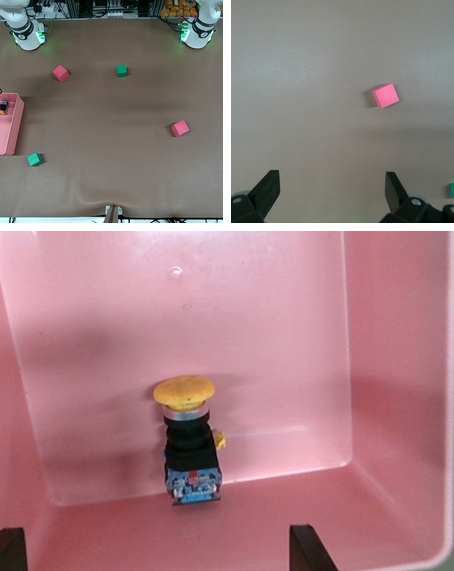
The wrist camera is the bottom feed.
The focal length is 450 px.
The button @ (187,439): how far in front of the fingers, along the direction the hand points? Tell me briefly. 11.6 centimeters from the fingertips.
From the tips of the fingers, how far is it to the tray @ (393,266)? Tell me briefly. About 17.9 centimeters.
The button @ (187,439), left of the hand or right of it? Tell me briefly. Right!
